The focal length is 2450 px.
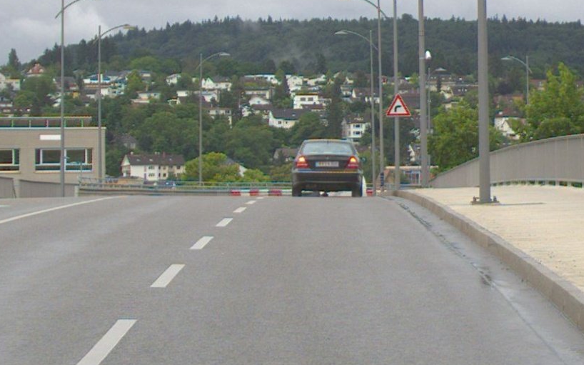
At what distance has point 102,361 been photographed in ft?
41.4

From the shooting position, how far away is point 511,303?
17755mm

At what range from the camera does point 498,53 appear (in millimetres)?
36034

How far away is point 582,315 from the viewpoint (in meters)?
16.2

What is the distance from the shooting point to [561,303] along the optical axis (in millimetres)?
17531

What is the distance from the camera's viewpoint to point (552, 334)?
1491cm

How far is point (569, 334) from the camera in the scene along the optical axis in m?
14.9

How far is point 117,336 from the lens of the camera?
47.2 ft

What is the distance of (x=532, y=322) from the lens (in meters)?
15.9
